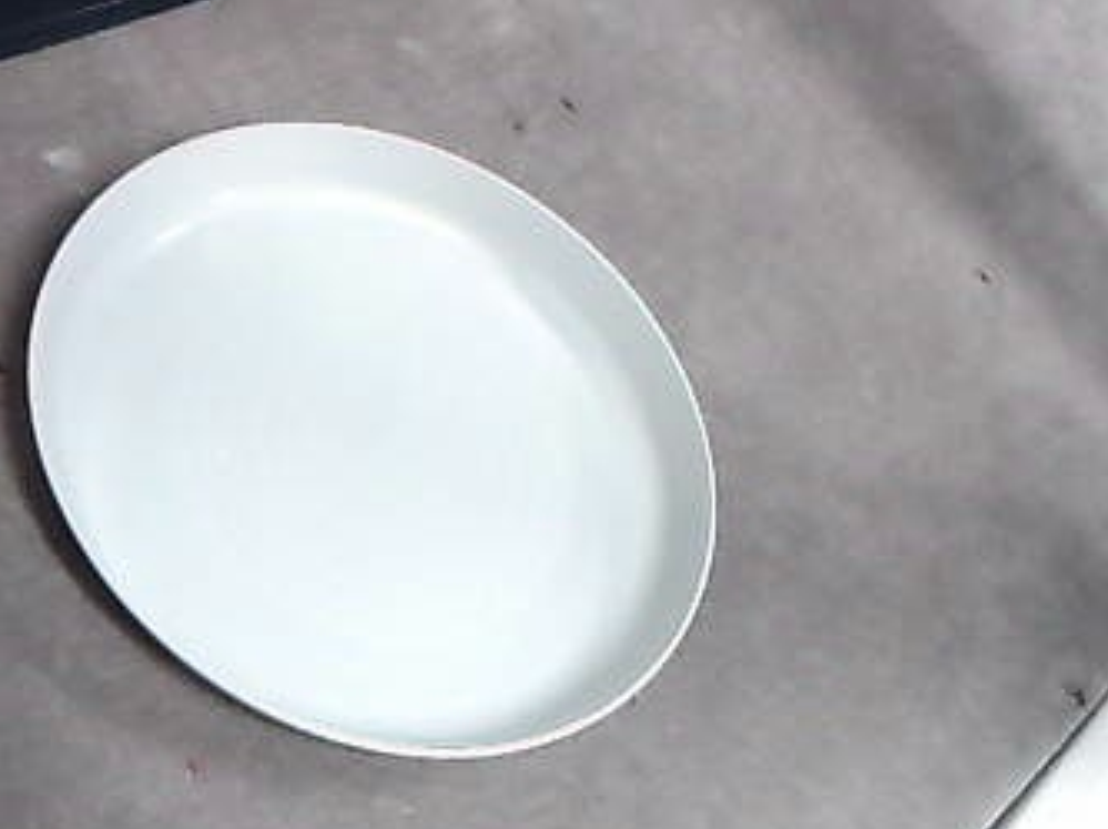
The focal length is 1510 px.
### Set the gripper width for the white round plate: how wide is it? Reply in plain English.
18.7cm or so.

